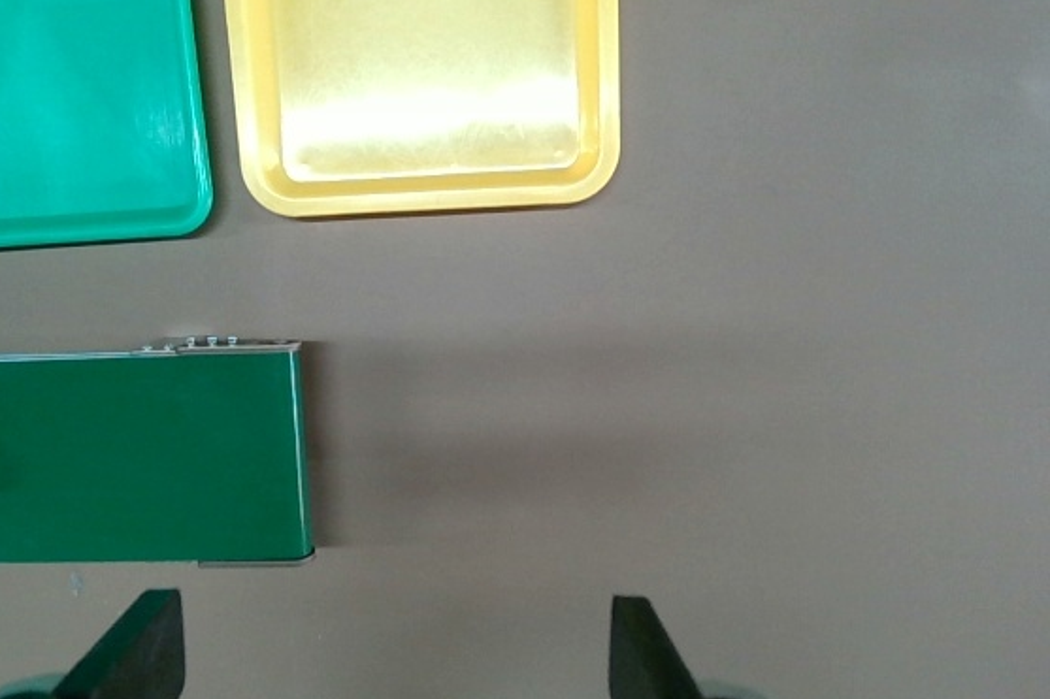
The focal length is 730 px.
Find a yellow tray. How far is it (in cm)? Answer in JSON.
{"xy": [419, 44], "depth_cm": 51.7}
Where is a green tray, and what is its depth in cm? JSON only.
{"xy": [23, 63], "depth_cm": 52.7}
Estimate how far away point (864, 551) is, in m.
0.57
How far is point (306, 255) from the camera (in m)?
0.55
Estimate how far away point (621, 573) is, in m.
0.58
